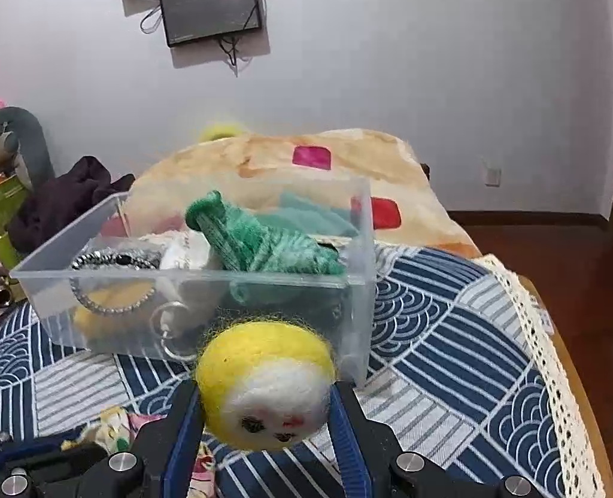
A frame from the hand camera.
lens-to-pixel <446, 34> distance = 1.3 metres
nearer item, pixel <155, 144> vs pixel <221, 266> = Pixel <221, 266>
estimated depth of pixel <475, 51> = 1.4 metres
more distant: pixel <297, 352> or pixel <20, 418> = Pixel <20, 418>
